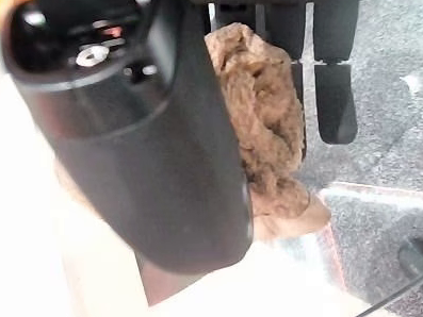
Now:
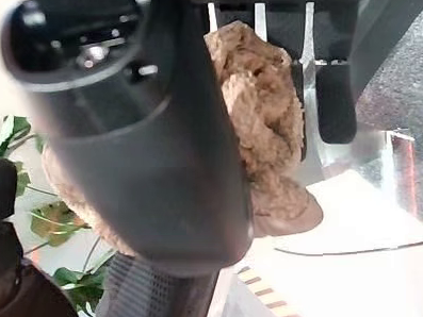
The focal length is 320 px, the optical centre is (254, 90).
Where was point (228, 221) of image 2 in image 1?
on the gripper
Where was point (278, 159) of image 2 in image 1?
moved
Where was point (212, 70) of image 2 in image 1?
on the gripper
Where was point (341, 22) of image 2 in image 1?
on the gripper
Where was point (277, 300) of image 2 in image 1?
out of view
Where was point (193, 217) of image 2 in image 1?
on the gripper
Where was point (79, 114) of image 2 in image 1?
on the gripper
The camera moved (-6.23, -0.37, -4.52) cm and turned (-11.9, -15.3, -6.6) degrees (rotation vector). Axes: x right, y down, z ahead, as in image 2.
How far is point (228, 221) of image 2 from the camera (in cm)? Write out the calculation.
In image 1: it moves with the camera, so can't triangulate
Estimated depth: about 8.4 cm
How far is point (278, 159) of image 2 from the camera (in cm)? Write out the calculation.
In image 1: it moved, so can't triangulate
Estimated depth: about 9.4 cm
